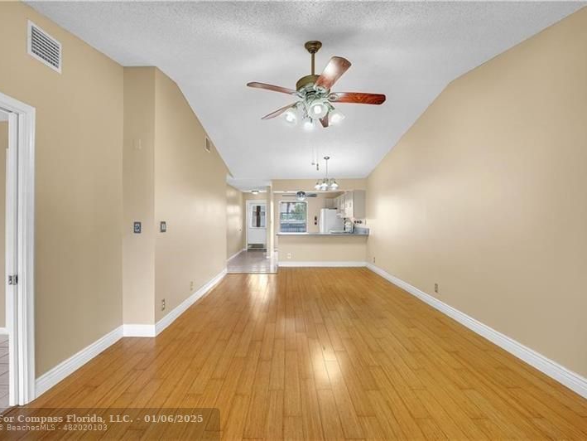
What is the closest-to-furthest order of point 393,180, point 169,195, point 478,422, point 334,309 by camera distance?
point 478,422 < point 169,195 < point 334,309 < point 393,180

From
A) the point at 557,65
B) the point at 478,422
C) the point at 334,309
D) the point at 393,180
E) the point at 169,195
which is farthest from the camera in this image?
the point at 393,180

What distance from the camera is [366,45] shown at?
2.70 meters

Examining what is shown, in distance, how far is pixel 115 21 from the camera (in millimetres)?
2165

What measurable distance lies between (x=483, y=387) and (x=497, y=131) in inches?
95.6

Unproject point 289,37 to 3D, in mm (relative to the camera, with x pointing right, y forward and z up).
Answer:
(-45, 2520, 1749)

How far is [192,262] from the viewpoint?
4.01 meters

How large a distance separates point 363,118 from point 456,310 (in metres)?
3.20

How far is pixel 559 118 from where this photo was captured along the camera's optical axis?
2.23m

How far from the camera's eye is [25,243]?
1.80m

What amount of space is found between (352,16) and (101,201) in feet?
9.47

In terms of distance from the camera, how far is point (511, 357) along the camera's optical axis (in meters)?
2.59

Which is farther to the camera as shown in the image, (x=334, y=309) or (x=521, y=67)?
(x=334, y=309)

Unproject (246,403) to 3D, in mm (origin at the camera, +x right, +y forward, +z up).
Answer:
(-339, 1857, -1297)

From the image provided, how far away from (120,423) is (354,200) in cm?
667

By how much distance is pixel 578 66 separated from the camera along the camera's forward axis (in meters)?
2.11

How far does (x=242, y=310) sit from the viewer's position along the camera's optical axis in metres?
3.77

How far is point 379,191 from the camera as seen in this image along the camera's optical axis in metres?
6.48

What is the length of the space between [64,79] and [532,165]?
415cm

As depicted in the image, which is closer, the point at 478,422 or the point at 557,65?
the point at 478,422

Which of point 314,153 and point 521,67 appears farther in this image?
point 314,153

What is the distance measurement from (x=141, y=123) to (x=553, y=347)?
14.7ft

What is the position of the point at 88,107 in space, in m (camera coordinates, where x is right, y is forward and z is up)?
(-1.94, 2.40, 1.07)
